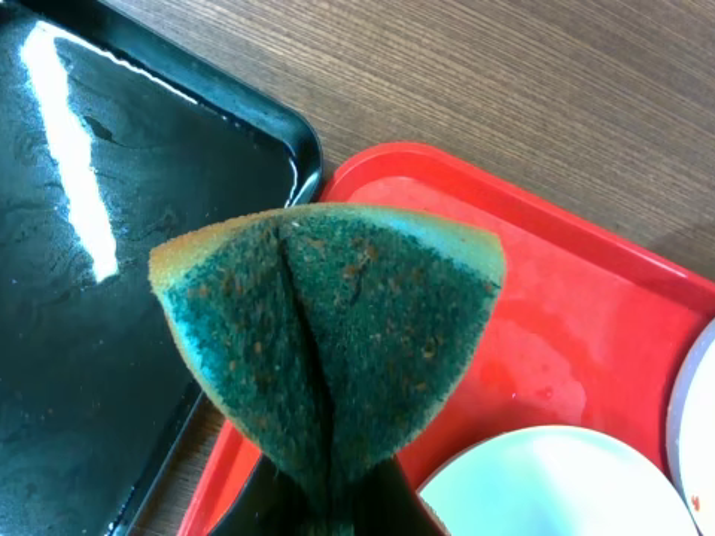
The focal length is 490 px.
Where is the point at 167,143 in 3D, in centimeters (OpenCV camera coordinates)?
(-9.4, -6.1, 23.3)

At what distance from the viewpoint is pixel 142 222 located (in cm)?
22.9

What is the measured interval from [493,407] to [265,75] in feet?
0.698

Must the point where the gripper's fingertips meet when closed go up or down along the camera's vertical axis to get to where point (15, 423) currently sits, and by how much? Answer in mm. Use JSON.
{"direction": "down", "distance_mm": 38}

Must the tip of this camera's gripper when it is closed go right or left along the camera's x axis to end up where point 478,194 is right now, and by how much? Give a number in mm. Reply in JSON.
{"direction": "right", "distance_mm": 70}

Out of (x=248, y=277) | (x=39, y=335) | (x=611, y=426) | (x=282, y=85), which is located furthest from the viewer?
(x=611, y=426)

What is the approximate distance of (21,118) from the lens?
220mm

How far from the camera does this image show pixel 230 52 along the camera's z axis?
243 mm

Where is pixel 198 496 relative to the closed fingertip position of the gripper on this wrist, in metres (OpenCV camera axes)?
(-0.068, 0.073, 0.125)

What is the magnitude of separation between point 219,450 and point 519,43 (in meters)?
0.269

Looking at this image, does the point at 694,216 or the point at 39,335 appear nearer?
the point at 39,335

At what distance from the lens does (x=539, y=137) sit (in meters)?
0.278

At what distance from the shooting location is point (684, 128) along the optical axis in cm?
29.9

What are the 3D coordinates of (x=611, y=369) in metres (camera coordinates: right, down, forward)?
(0.143, 0.058, 0.280)

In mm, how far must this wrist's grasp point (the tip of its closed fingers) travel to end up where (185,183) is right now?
177

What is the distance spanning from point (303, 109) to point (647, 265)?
0.208 m

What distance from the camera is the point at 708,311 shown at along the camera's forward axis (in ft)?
0.965

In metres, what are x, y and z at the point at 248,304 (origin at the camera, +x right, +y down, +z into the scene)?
(-0.016, 0.005, 0.069)

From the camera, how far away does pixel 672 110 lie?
0.975ft

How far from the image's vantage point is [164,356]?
22.9 cm

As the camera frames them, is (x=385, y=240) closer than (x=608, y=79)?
Yes

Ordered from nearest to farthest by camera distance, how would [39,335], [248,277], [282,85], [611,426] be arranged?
[248,277]
[39,335]
[282,85]
[611,426]

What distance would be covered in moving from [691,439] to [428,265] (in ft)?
0.931

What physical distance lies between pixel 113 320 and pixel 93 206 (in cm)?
5.6

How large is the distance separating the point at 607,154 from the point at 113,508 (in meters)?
0.323

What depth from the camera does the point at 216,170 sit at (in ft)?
0.780
